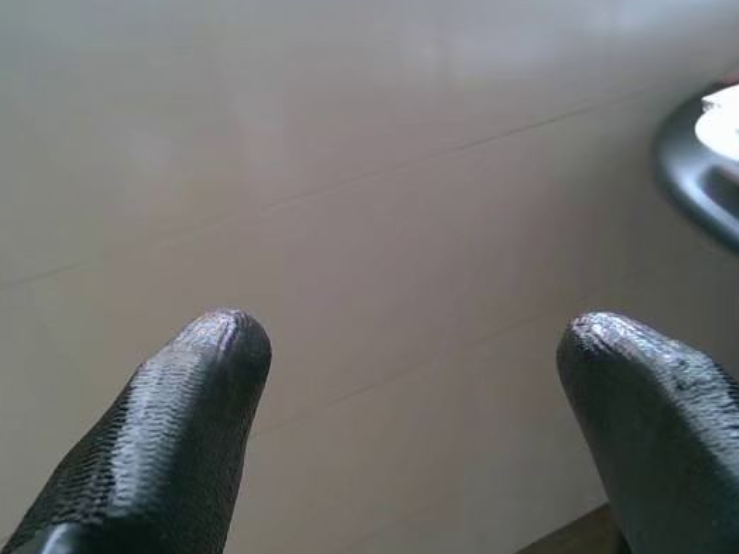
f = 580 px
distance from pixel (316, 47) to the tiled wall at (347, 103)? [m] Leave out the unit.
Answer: 0.05
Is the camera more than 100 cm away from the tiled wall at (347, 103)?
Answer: no
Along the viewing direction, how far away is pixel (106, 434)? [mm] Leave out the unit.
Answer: 64
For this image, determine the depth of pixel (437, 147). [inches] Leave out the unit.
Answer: 20
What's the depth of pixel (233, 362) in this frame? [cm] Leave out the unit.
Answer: 9
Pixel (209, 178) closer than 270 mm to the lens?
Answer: no
